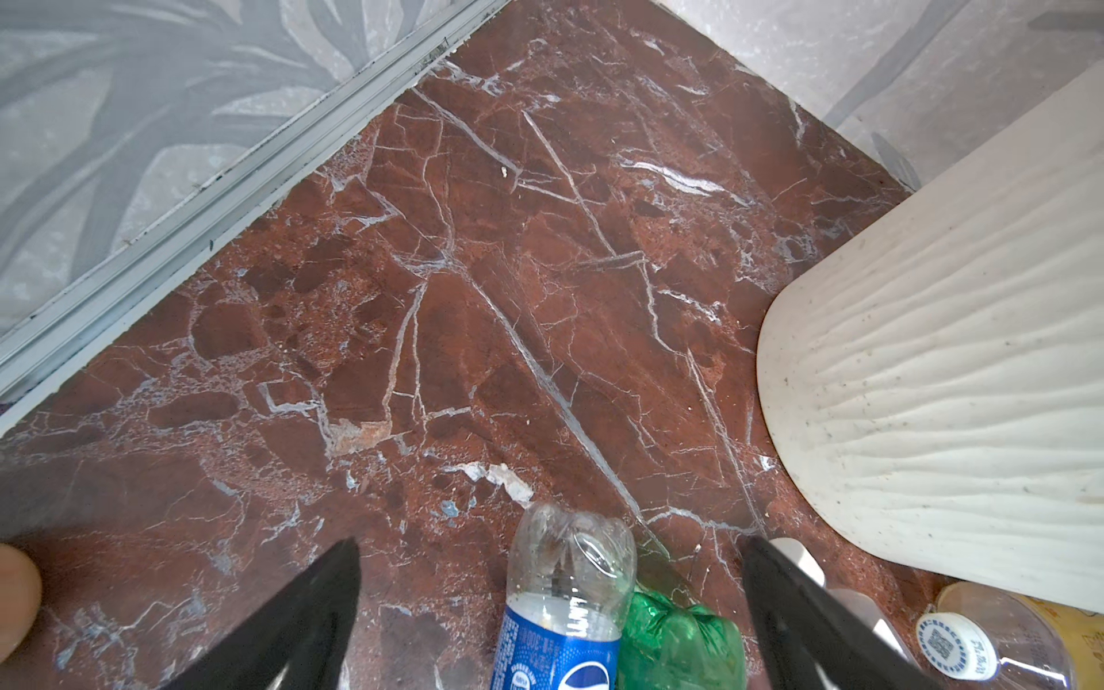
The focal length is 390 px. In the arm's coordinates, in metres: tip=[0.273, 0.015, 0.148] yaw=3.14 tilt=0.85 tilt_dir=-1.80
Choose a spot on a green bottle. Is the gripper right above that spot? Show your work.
Green bottle: at (675, 639)
Where the gripper would land: (486, 529)
Offset right in the picture ≈ 0.086 m
Offset up in the picture ≈ -0.044 m
Picture right, in the arm's axes = (cos(yaw), sin(yaw)) = (cos(3.14), sin(3.14)) = (-1.000, 0.002)
Picture up, in the arm's axes = (-sin(yaw), cos(yaw)) = (-0.002, -1.000)
Move = offset right × picture right + offset up × picture up = 0.086 × (-1.000, 0.002) + (-0.044) × (-0.002, -1.000) = (-0.086, 0.044) m
Target = tip + move = (0.273, 0.015) + (-0.086, 0.044) = (0.187, 0.059) m
Distance to move = √((-0.086)² + 0.044²) = 0.097 m
Lined up (within 0.02 m)? 0.097 ≥ 0.02, so no
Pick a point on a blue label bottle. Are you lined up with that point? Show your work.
Blue label bottle: at (568, 597)
Where the gripper would land: (486, 529)
Offset right in the picture ≈ 0.031 m
Offset up in the picture ≈ -0.023 m
Picture right, in the arm's axes = (cos(yaw), sin(yaw)) = (cos(3.14), sin(3.14)) = (-1.000, 0.002)
Picture up, in the arm's axes = (-sin(yaw), cos(yaw)) = (-0.002, -1.000)
Move = offset right × picture right + offset up × picture up = 0.031 × (-1.000, 0.002) + (-0.023) × (-0.002, -1.000) = (-0.031, 0.023) m
Target = tip + move = (0.273, 0.015) + (-0.031, 0.023) = (0.242, 0.038) m
Distance to move = √((-0.031)² + 0.023²) = 0.039 m
Lined up (within 0.02 m)? 0.039 ≥ 0.02, so no
